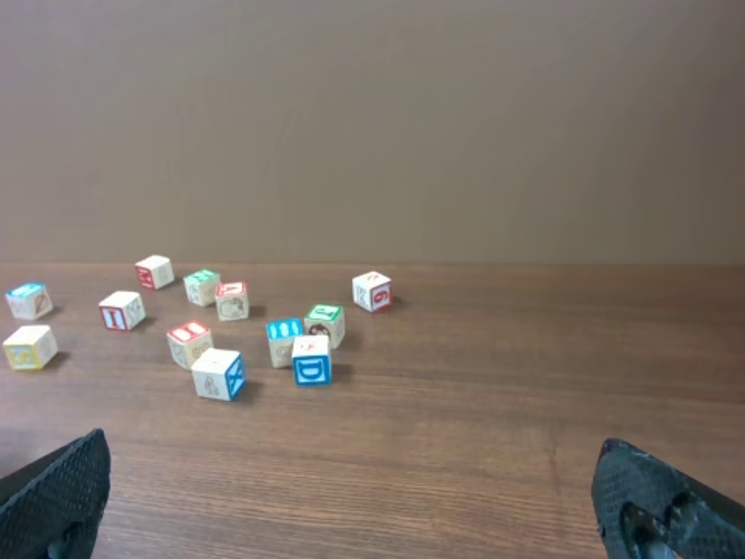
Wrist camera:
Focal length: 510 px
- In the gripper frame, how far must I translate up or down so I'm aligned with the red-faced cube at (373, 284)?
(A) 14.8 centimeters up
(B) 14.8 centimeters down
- B
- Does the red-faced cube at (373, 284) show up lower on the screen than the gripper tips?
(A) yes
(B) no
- B
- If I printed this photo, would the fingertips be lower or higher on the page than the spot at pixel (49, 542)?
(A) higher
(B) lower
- A
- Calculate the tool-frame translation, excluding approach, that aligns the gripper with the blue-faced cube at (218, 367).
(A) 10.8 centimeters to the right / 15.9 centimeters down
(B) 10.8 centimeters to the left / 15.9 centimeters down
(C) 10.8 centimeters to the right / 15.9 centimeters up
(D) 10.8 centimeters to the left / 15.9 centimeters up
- B
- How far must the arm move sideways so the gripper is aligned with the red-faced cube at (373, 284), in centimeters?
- 1.8 centimeters to the right
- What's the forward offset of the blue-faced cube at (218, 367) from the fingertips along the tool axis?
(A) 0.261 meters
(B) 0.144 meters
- A
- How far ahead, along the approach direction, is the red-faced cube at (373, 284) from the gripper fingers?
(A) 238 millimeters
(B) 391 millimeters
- B
